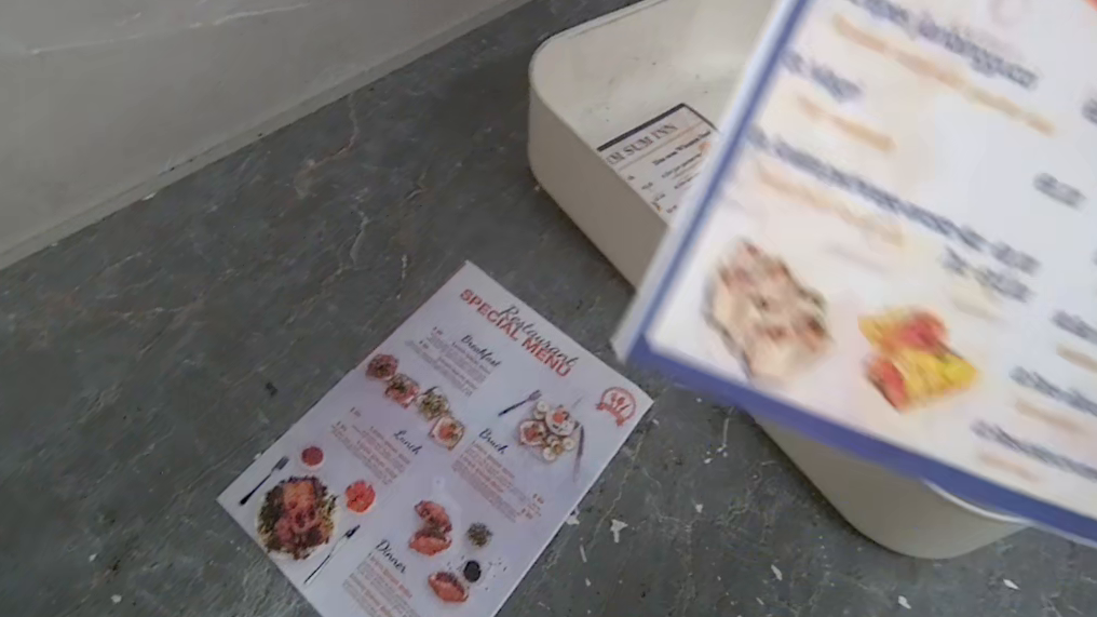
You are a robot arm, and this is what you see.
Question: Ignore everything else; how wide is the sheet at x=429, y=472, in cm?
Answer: 14.1 cm

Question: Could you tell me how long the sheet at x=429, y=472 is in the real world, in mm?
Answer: 198 mm

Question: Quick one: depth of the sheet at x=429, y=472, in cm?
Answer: 38.5 cm

